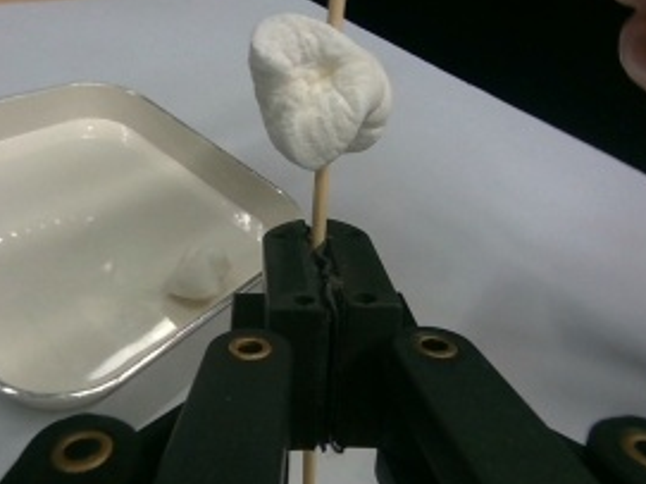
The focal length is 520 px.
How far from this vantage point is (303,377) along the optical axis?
0.08 meters

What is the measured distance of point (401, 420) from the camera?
7.5cm

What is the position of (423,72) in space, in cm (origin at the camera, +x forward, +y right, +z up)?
(50.0, 9.2, 15.9)

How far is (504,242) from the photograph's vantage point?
0.32 meters

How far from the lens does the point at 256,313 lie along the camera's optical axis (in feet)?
0.29

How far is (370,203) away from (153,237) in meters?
0.13

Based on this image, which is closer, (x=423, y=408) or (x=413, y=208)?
(x=423, y=408)

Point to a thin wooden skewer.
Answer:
[320, 203]

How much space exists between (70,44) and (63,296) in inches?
8.58

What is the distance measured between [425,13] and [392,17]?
54mm

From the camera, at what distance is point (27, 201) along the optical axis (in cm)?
20.9

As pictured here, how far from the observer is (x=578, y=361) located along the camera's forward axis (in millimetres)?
260

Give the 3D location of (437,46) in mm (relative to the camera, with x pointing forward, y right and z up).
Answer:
(814, 171, 297)

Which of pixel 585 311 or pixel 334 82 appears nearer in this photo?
pixel 334 82

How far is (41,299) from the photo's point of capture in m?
0.18

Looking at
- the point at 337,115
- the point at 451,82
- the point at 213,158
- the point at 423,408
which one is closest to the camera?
the point at 423,408

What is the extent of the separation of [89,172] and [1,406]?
0.403 feet

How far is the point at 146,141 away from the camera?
0.27m
